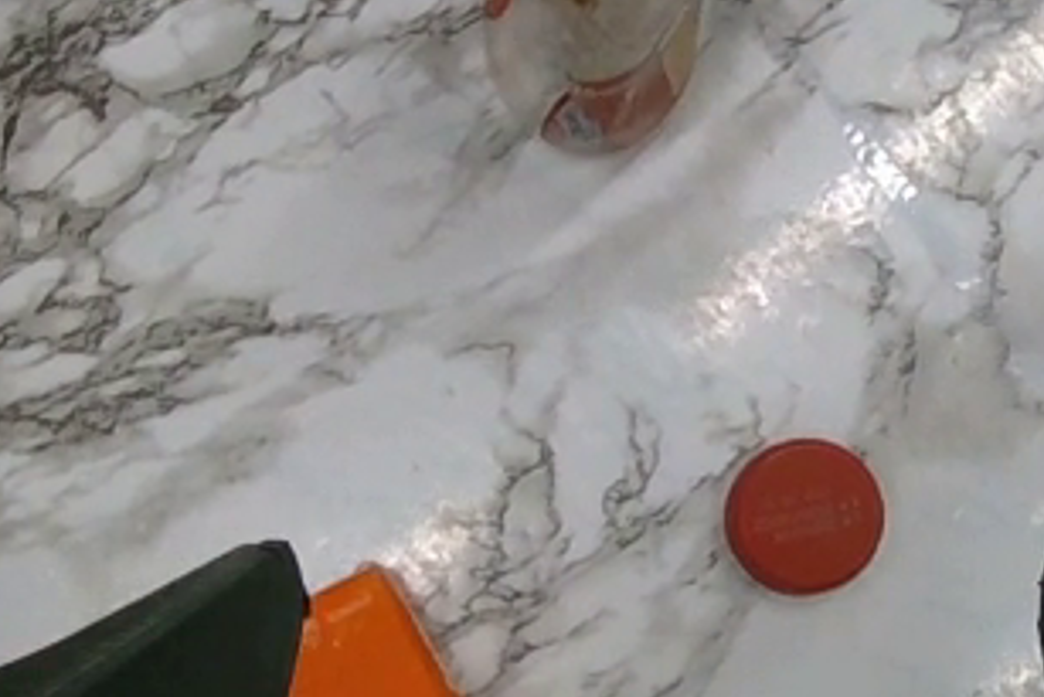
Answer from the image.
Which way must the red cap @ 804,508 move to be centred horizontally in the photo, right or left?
left
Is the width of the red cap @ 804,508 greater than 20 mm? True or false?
true
